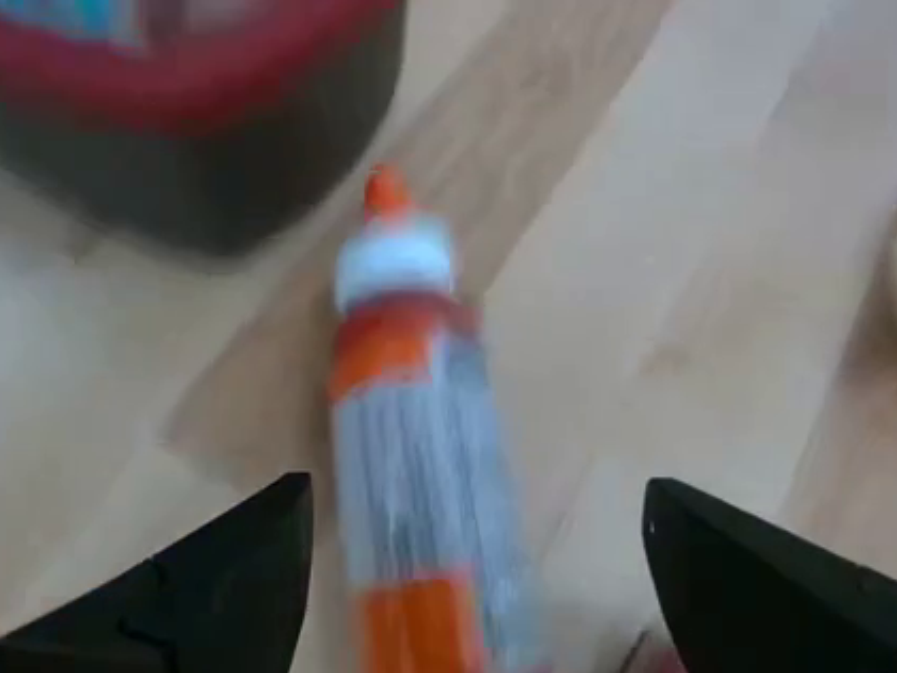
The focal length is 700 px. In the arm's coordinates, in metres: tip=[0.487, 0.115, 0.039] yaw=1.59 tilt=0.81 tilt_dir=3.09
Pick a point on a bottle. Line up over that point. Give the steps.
Bottle: at (437, 561)
Where the gripper would land: (467, 531)
Gap right in the picture ≈ -0.006 m
Gap up in the picture ≈ -0.005 m
Picture right, in the arm's axes = (cos(yaw), sin(yaw)) = (cos(1.59), sin(1.59)) = (-0.019, 1.000)
Picture up, in the arm's axes = (-sin(yaw), cos(yaw)) = (-1.000, -0.019)
Move = gap right * picture right + gap up * picture up = -0.006 * (-0.019, 1.000) + (-0.005) * (-1.000, -0.019) = (0.005, -0.006) m
Goal = tip + move = (0.487, 0.115) + (0.005, -0.006) = (0.492, 0.109) m
Length of the move = sqrt(0.005^2 + (-0.006)^2) = 0.008 m
Already lined up (within 0.02 m)? 0.008 < 0.02, so yes
